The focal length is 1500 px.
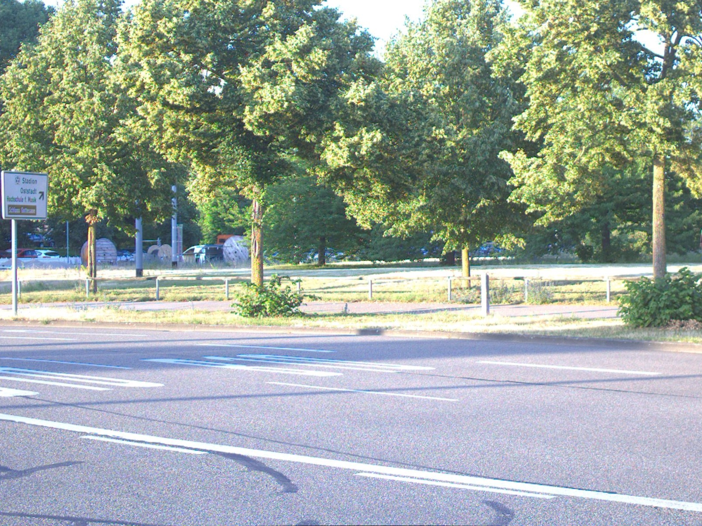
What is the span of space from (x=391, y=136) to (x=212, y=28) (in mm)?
4439

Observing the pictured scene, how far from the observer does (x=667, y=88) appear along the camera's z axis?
2539cm

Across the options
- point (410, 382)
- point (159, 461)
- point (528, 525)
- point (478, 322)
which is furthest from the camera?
point (478, 322)

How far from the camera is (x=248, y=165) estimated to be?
110 ft

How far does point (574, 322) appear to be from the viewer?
30.2 metres

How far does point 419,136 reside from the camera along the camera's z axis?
3316 cm

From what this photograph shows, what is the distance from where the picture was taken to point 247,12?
1315 inches

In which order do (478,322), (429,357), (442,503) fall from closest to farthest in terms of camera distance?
(442,503)
(429,357)
(478,322)

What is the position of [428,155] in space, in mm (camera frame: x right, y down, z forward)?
(1731, -2372, 33465)

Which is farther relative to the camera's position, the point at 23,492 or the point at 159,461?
the point at 159,461

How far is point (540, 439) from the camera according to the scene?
40.2 ft

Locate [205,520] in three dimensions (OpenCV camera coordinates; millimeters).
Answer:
(-818, 1443, 8467)

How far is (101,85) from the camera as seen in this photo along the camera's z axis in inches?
1717

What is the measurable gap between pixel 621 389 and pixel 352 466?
7.23 metres

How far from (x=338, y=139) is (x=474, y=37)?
8.04 meters

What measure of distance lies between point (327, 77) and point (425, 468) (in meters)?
22.1

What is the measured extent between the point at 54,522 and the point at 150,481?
1.42 metres

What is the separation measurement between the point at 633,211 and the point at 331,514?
56948 mm

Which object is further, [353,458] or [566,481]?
[353,458]

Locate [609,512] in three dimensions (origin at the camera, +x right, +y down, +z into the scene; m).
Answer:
(1.53, 1.47, 8.90)

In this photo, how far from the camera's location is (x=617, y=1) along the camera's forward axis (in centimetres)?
2561

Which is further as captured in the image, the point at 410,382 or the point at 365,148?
the point at 365,148

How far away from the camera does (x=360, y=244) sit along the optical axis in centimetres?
7832
